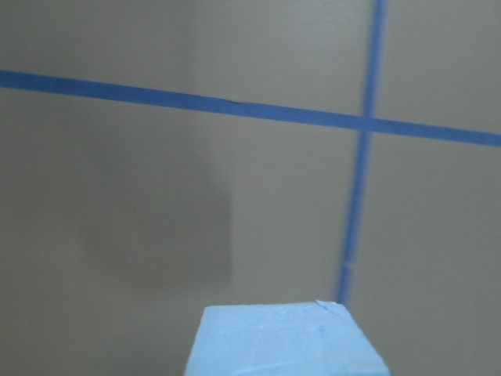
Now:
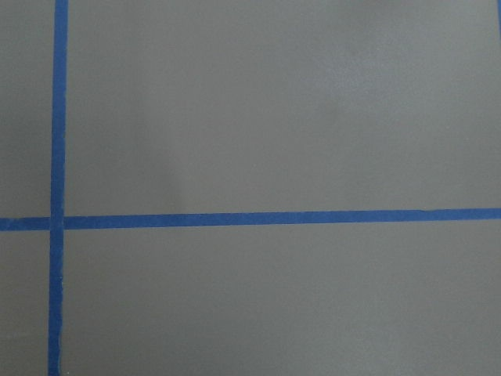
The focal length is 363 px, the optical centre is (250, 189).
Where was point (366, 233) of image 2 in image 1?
[85, 116]
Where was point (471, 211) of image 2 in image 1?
[244, 104]
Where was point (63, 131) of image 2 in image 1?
out of view
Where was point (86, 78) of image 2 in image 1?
out of view
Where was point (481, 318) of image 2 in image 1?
[240, 244]
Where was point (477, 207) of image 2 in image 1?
[253, 101]
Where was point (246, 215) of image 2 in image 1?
out of view
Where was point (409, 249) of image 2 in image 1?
[147, 144]
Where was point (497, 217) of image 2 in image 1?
[280, 117]
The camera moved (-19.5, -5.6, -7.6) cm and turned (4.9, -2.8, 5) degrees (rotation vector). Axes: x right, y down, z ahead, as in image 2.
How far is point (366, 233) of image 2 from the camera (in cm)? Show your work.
In image 1: (85, 116)
Lens distortion: small
Without the rotation = (85, 116) rotated by (-4.9, 2.8, -5) degrees = (104, 162)
Disparity in x = 104 − 366 = -262 px
Pixels from centre = 104 − 250 = -146 px
Depth = (focal length × move right − pixels from centre × move ahead) / disparity = (363 × (-19.5) − (-146) × (-7.6)) / (-262) = (-7078.5 − 1109.6) / (-262) = -8188.1 / (-262) = 31.3 cm
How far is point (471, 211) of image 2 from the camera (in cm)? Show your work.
In image 1: (244, 104)
Lens distortion: small
Without the rotation = (244, 104) rotated by (-4.9, 2.8, -5) degrees = (256, 136)
Disparity in x = 256 − 471 = -215 px
Pixels from centre = 256 − 250 = 6 px
Depth = (focal length × move right − pixels from centre × move ahead) / disparity = (363 × (-19.5) − 6 × (-7.6)) / (-215) = (-7078.5 − (-45.6)) / (-215) = -7032.9 / (-215) = 32.7 cm
